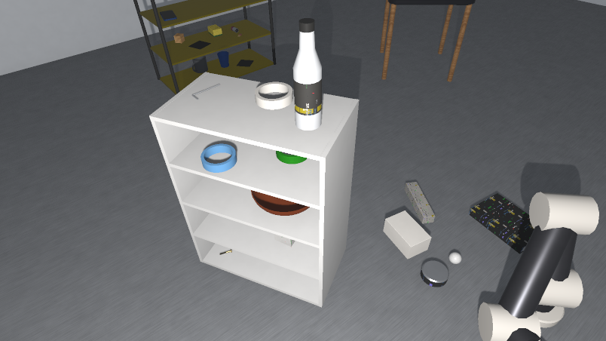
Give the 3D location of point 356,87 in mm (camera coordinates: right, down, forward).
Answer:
(316, -484, 2195)

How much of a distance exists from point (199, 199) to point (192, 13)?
1355 millimetres

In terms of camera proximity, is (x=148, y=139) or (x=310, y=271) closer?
(x=310, y=271)

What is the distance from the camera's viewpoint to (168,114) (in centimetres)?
90.3

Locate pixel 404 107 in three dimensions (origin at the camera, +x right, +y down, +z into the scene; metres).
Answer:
(0.546, -0.339, 2.021)

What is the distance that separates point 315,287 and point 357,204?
0.419 metres

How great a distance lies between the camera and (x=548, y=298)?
1.034m

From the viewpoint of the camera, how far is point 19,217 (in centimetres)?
147.3

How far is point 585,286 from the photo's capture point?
3.937 feet

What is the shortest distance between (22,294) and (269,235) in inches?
33.70

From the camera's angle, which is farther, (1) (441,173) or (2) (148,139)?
(2) (148,139)

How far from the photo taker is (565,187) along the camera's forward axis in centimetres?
153.6

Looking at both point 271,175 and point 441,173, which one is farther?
point 441,173

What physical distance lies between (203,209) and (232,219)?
0.096m

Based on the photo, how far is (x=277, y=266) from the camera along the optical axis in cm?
126.2

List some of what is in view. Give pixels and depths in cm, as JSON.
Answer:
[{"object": "book", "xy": [504, 221], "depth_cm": 136.2}, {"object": "bottle", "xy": [307, 79], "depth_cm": 75.3}, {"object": "box", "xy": [419, 203], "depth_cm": 143.6}]

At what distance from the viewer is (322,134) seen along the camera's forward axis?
823 millimetres

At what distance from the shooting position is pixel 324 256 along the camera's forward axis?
39.40 inches
